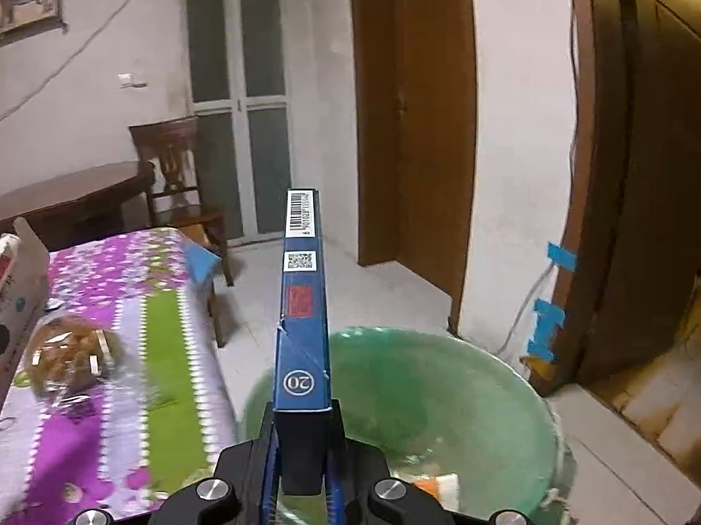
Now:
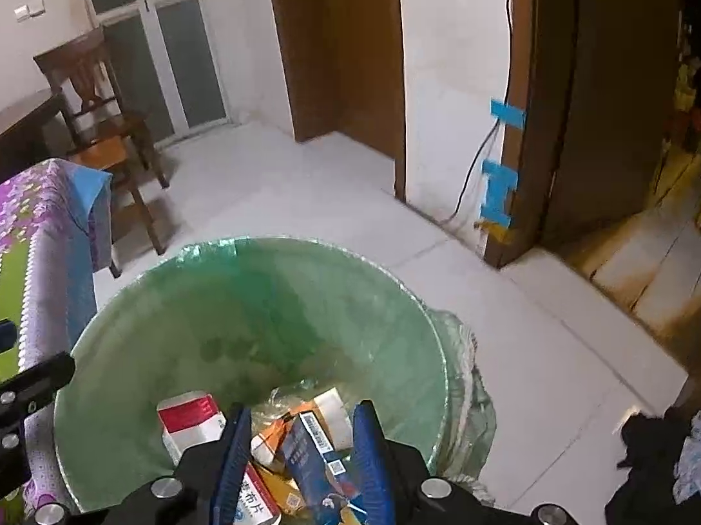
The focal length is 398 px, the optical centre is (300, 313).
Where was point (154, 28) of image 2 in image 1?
[242, 129]
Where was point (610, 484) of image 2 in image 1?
out of view
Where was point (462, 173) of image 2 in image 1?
[514, 310]
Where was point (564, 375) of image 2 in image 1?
[589, 498]
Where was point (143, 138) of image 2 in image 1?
[216, 233]
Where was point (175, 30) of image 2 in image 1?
[260, 136]
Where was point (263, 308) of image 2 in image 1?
[391, 389]
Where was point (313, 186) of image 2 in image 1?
[371, 310]
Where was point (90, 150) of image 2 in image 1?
hidden
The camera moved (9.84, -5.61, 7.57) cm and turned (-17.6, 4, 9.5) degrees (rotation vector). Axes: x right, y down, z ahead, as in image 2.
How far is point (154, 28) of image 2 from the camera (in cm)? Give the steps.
Same point in image 1: (242, 129)
Lens distortion: too large to triangulate
Depth ≈ 179.7 cm
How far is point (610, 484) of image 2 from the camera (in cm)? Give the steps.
Same point in image 1: out of view, so can't triangulate
Depth ≈ 68.2 cm
